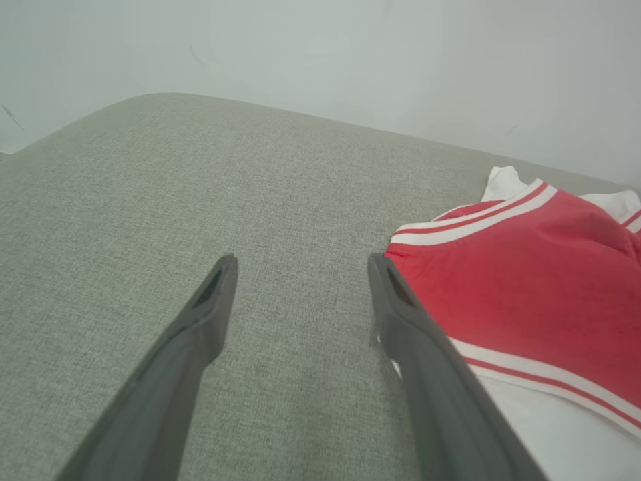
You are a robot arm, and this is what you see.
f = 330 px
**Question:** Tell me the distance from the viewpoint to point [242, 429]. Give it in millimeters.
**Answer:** The camera sees point [242, 429] at a depth of 143 mm.

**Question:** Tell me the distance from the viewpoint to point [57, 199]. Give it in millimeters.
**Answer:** The camera sees point [57, 199] at a depth of 223 mm.

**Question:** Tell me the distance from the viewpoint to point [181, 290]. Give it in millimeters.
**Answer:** The camera sees point [181, 290] at a depth of 183 mm.

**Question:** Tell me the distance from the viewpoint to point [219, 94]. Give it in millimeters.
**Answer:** The camera sees point [219, 94] at a depth of 594 mm.

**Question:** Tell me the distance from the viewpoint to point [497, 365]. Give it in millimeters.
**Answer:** The camera sees point [497, 365] at a depth of 175 mm.

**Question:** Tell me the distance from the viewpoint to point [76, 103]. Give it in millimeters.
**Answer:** The camera sees point [76, 103] at a depth of 622 mm.

